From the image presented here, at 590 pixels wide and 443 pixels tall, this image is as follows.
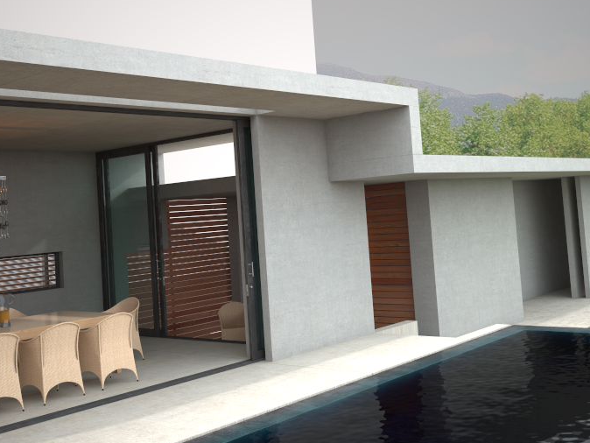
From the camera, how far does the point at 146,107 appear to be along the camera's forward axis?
9012 millimetres

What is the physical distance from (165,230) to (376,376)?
7306 millimetres

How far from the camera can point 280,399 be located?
822 cm

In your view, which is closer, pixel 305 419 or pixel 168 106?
pixel 305 419

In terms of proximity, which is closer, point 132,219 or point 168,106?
point 168,106

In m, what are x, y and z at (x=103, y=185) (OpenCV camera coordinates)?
(-3.42, -0.66, 13.99)

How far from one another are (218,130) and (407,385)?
5.21m

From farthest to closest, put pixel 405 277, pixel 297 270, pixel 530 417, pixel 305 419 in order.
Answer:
1. pixel 405 277
2. pixel 297 270
3. pixel 305 419
4. pixel 530 417

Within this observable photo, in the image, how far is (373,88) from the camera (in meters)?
9.77

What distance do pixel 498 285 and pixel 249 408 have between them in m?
8.50

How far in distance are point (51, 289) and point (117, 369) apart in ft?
12.2

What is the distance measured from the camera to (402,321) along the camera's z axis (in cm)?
1298

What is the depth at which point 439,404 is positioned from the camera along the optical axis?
24.7ft

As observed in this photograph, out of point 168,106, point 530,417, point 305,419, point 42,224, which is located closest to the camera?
point 530,417

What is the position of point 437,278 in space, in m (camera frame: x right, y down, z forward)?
(2.48, 0.99, 13.50)

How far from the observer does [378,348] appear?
35.0 ft

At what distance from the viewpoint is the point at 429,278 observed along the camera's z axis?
13.5 m

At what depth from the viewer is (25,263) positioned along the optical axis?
519 inches

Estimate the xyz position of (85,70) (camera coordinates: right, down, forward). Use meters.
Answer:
(-1.81, -1.30, 6.66)

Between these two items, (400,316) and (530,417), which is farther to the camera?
(400,316)

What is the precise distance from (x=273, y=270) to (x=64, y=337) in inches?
111

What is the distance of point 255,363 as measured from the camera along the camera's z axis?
10.3 meters

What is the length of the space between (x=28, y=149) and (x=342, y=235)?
5.41 m
